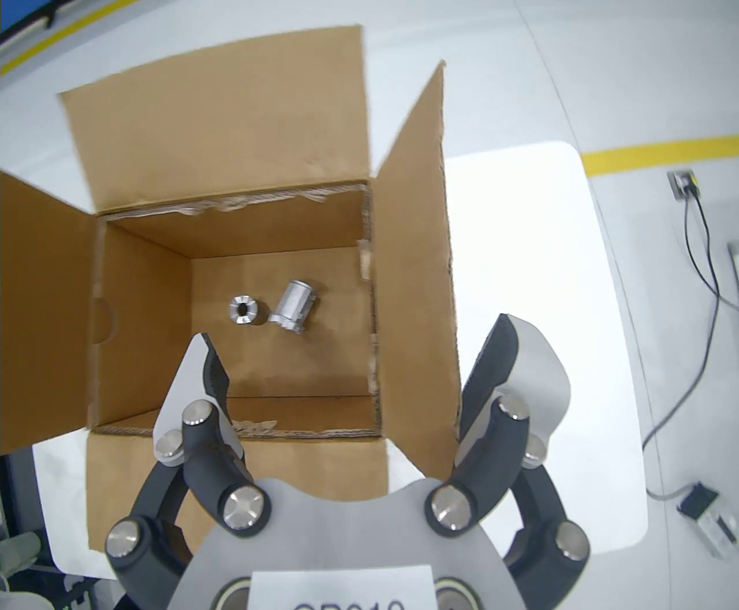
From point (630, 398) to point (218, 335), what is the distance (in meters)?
0.598

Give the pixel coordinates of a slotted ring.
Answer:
(242, 310)

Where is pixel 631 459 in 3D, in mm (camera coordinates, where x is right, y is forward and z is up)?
(371, 354, -200)

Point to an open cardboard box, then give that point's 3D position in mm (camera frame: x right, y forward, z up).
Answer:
[219,122], at (-130, 247, 175)

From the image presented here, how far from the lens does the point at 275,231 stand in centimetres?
34.8

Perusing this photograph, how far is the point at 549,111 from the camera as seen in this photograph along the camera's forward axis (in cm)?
100.9

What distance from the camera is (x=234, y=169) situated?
26.0 cm

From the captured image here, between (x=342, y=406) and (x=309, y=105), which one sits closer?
(x=309, y=105)

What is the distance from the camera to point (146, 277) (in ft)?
1.162

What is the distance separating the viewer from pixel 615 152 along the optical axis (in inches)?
37.42

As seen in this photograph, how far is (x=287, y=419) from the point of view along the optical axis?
12.09 inches

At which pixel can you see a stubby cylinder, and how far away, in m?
(294, 305), 0.365 m

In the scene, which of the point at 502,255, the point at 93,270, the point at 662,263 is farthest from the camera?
the point at 662,263

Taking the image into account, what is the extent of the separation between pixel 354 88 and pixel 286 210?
133 millimetres

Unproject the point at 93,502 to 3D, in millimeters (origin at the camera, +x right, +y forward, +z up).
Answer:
(-265, 264, -189)

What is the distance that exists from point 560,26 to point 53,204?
1809mm

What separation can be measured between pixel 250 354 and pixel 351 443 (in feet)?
0.781

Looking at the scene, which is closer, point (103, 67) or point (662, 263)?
point (662, 263)

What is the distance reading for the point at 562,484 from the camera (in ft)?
1.192

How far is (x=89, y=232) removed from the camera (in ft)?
0.936
